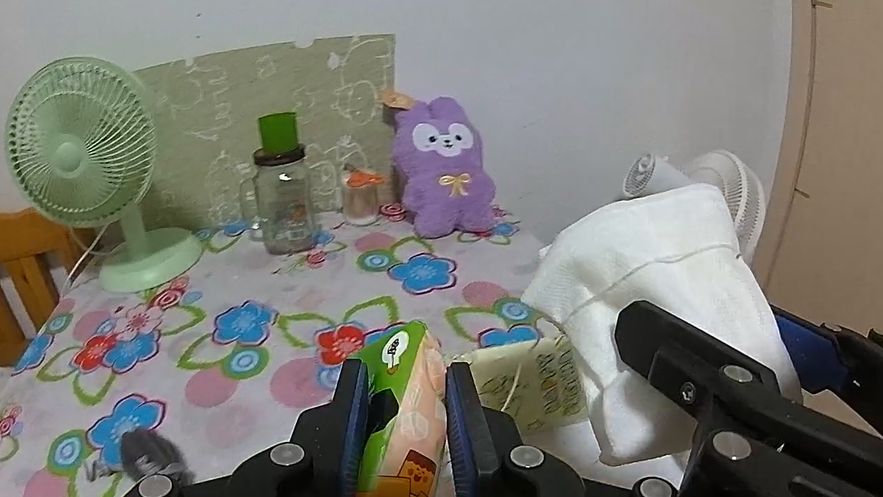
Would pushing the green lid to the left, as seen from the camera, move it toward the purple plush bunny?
No.
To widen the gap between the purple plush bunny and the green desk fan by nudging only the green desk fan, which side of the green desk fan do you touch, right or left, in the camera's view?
Right.
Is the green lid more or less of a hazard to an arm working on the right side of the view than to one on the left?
Less.
